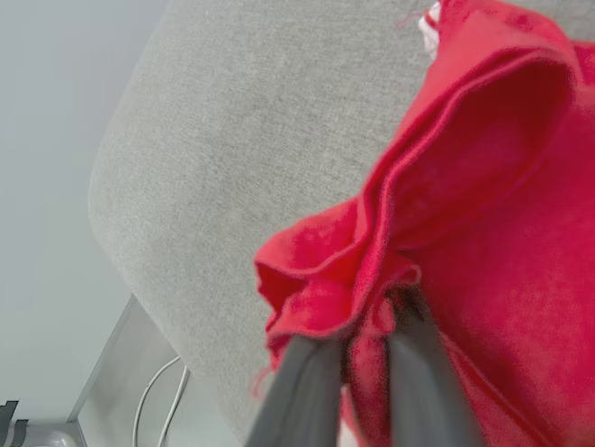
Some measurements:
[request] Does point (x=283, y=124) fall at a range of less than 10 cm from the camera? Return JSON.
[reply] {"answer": false}
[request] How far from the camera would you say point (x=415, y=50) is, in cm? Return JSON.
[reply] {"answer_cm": 19.3}
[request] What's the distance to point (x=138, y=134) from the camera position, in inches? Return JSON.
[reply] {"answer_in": 15.5}
